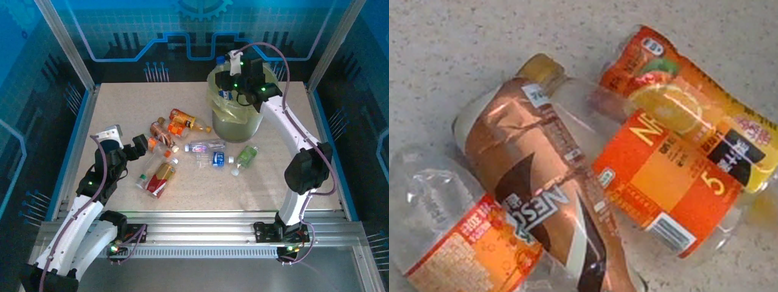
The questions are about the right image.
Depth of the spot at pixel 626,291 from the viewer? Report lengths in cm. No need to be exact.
32
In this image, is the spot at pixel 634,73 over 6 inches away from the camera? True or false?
true
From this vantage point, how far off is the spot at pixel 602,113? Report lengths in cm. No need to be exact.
37
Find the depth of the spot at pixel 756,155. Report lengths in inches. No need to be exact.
16
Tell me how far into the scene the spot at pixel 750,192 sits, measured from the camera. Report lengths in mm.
397
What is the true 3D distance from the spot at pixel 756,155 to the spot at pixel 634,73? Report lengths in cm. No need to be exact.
9
